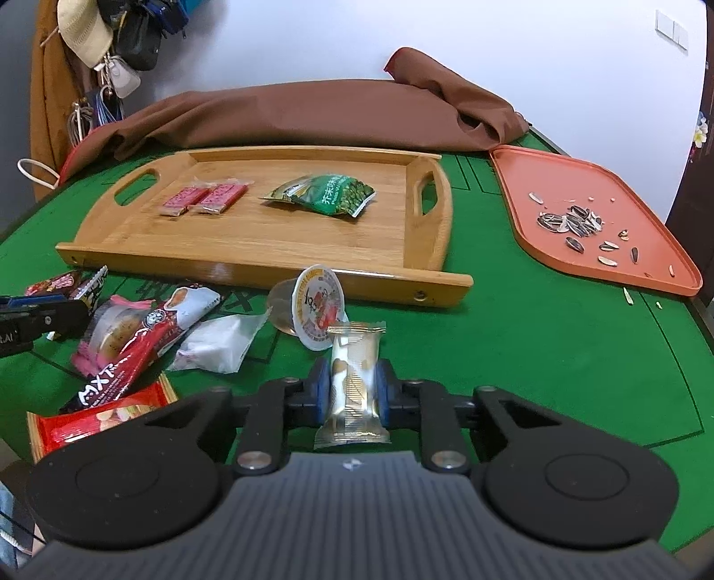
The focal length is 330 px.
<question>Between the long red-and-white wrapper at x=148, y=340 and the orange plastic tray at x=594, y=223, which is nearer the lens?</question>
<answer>long red-and-white wrapper</answer>
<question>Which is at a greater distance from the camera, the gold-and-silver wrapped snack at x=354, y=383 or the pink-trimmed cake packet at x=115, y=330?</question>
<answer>pink-trimmed cake packet</answer>
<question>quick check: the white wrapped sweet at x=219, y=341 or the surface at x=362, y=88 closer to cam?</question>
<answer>white wrapped sweet at x=219, y=341</answer>
